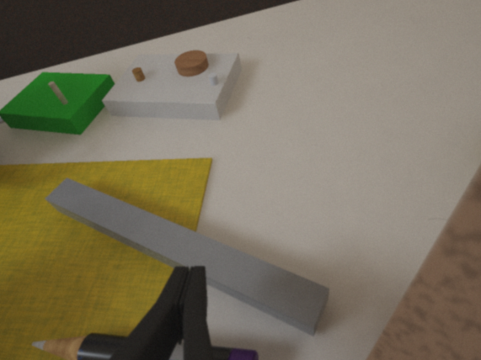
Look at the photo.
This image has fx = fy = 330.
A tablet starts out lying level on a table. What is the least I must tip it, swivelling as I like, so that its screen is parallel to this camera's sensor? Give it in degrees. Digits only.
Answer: 41
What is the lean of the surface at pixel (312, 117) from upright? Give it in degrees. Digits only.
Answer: 90
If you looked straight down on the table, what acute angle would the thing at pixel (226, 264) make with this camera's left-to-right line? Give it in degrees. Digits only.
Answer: 30
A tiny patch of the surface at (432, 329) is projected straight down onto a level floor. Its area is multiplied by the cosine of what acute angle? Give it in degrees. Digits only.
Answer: 90
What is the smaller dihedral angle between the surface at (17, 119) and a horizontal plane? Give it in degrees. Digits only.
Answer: 90
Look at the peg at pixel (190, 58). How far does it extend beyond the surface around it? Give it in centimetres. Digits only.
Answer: 1
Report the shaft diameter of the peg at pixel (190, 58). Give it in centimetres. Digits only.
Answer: 3
